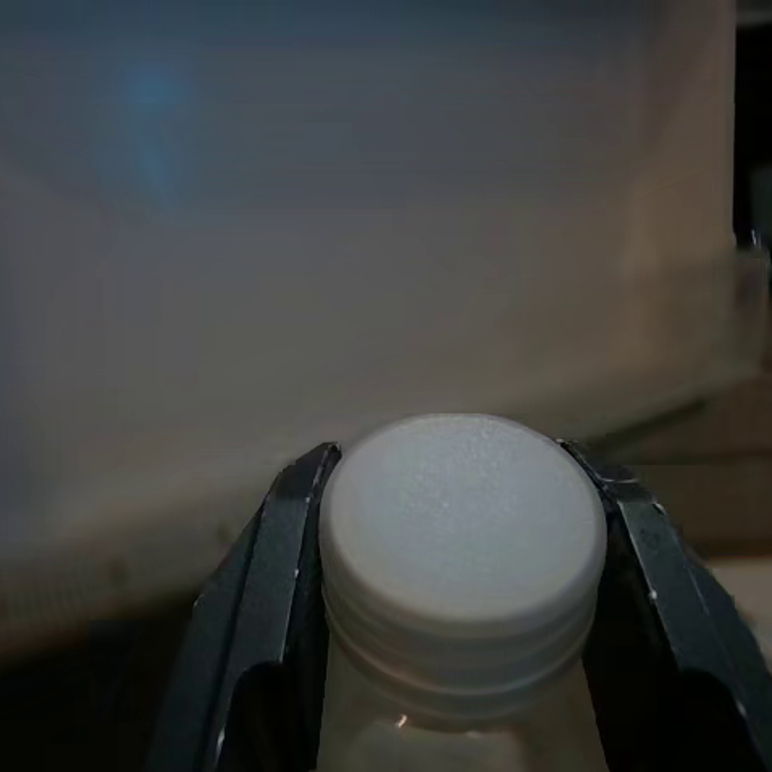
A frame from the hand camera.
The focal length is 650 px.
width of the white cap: 0.03 meters
